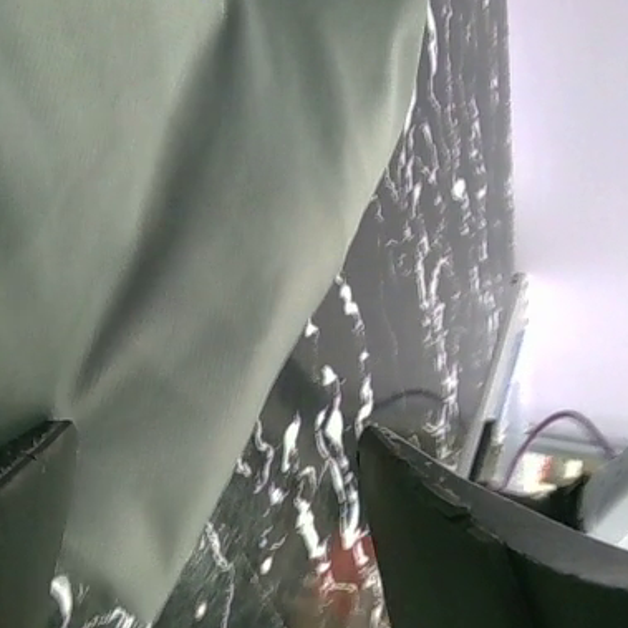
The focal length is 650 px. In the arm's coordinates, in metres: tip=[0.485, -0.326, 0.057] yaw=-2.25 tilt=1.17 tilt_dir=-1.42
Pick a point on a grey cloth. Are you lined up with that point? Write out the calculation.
Grey cloth: at (7, 193)
Where the gripper would land if lowered straight down: (127, 426)
Gap right in the image ≈ -0.036 m
Gap up in the image ≈ 0.053 m
Image right, in the arm's axes = (cos(yaw), sin(yaw)) = (cos(-2.25), sin(-2.25)) = (-0.628, -0.778)
Image up, in the arm's axes = (-sin(yaw), cos(yaw)) = (0.778, -0.628)
Move = gap right · image right + gap up · image up = -0.036 · (-0.628, -0.778) + 0.053 · (0.778, -0.628) = (0.064, -0.005) m
Goal = tip + move = (0.485, -0.326) + (0.064, -0.005) = (0.549, -0.331) m
Distance to move = √(0.064² + (-0.005)²) = 0.064 m
Lined up (within 0.02 m)? 0.064 ≥ 0.02, so no
